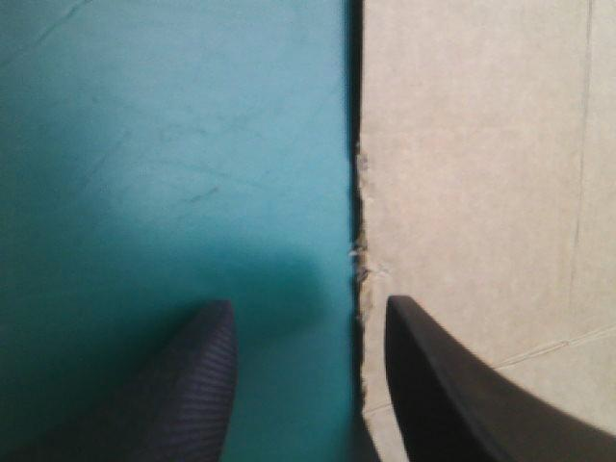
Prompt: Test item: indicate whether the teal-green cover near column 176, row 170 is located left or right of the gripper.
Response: Left.

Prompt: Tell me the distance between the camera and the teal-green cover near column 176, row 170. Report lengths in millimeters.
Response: 113 mm.

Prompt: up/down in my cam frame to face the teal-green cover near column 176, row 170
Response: Up.

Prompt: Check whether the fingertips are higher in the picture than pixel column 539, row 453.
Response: Yes.

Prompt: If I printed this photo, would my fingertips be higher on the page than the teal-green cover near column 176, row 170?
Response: No.

